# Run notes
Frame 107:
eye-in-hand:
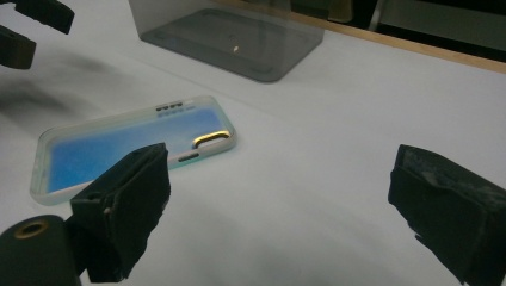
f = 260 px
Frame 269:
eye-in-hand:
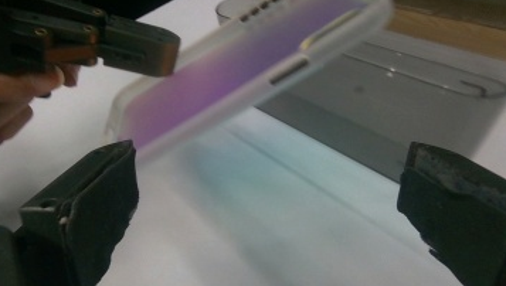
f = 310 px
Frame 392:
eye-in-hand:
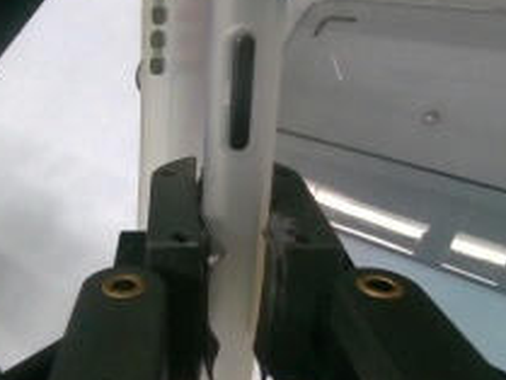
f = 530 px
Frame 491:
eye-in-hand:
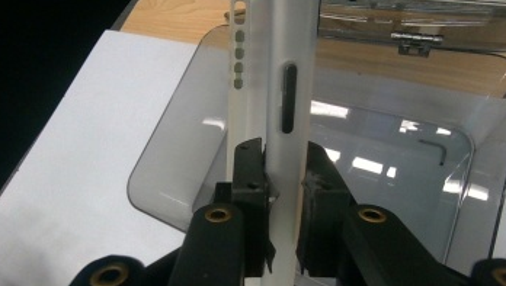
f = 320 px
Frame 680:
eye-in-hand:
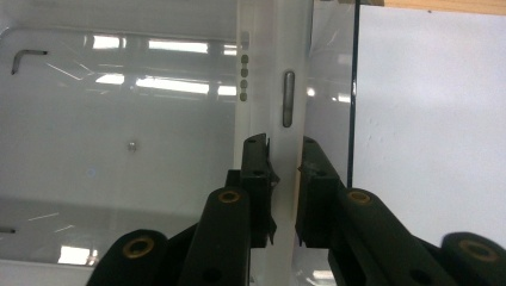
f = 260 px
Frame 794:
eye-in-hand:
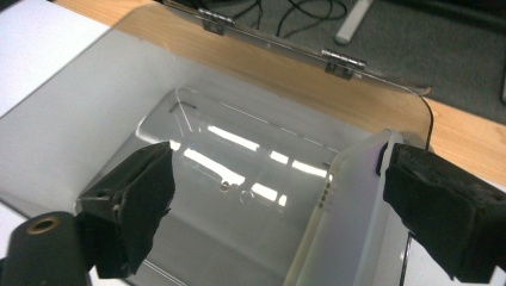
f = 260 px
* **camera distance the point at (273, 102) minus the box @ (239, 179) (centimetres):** 4.5
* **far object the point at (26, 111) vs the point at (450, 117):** point at (450, 117)
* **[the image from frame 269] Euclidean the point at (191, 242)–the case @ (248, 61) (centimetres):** 14.8
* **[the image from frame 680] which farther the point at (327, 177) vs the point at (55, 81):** point at (55, 81)
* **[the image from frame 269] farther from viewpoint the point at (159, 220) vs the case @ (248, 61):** point at (159, 220)
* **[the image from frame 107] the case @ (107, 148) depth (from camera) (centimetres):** 21.1
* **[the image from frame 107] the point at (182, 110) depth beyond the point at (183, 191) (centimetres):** 6.6
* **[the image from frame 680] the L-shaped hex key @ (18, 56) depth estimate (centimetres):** 18.7
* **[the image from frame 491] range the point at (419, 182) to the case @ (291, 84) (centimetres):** 23.6
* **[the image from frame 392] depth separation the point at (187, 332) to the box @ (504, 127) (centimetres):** 21.4
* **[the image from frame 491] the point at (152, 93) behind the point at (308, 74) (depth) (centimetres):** 33.6
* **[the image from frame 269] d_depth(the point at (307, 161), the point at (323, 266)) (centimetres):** 6.0
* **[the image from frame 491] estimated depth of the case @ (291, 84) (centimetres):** 7.4
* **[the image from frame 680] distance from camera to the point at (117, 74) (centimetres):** 18.5
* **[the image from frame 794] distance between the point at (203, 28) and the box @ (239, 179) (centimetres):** 13.3
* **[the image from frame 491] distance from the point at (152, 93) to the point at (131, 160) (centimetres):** 9.3
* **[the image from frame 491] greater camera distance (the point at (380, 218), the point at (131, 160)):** point at (131, 160)
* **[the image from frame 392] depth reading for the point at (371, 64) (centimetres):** 34.1
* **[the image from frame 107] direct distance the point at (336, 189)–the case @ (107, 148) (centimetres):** 18.3
